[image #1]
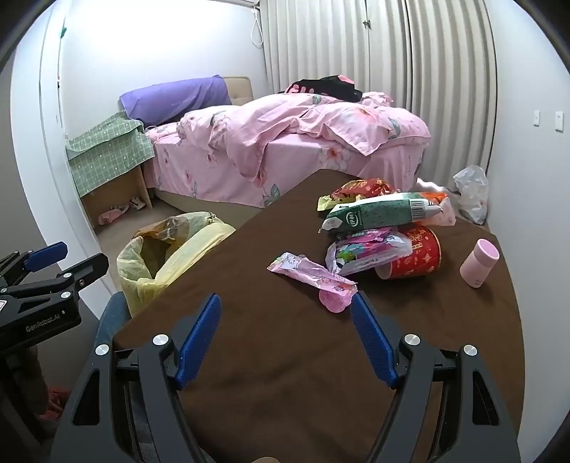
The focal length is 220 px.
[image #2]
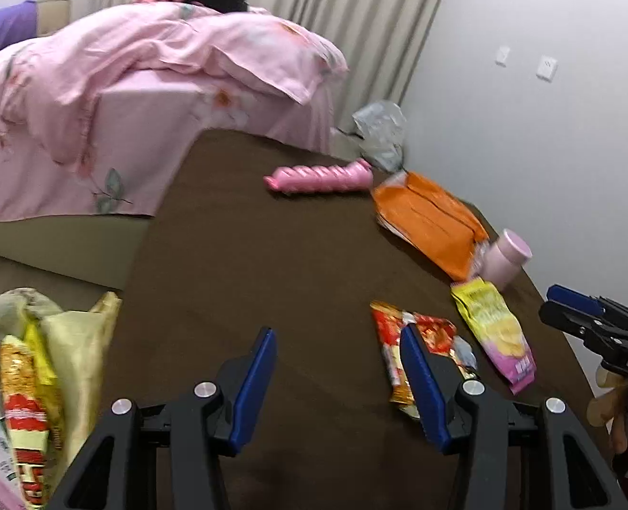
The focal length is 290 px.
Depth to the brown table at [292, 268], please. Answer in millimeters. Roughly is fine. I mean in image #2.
Around 240 millimeters.
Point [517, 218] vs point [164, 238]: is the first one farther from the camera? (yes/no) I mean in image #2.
Yes.
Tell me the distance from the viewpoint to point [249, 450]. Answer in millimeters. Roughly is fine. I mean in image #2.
Depth: 128 millimeters.
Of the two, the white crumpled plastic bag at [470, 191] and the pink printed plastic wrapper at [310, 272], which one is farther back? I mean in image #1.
It would be the white crumpled plastic bag.
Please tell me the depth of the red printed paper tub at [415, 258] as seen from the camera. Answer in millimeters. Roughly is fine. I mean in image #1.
Its depth is about 248 millimeters.
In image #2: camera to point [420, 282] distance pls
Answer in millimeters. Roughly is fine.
Approximately 284 millimeters.
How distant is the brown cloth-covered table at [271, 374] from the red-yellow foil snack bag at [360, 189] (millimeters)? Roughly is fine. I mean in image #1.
The distance is about 303 millimeters.
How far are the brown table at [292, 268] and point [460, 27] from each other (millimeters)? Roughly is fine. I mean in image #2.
I get 1824 millimeters.
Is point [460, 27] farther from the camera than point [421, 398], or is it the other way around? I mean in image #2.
Point [460, 27] is farther.
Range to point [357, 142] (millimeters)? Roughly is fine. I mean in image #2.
Estimated at 2036 millimeters.
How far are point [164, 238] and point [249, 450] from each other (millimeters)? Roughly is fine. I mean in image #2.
Roughly 170 millimeters.
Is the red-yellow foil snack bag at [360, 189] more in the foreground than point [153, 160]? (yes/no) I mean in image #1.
Yes.
